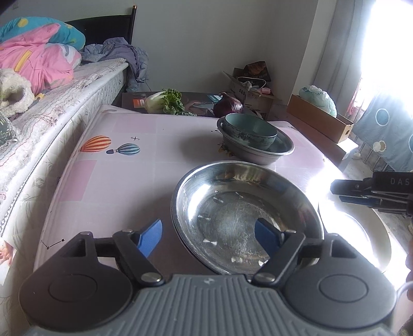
[request] need distance the shallow steel plate at 245,214 to the pink table at 123,176
Give it in millimetres. Leave out the unit.
[reply] 194
[request] Can you tell if pixel 160,106 is more than 270 mm away from the camera? Reply YES or NO.
[reply] YES.
[request] The white plate at 366,232 or the purple onion at 228,104: which one is nearer the camera?
[reply] white plate
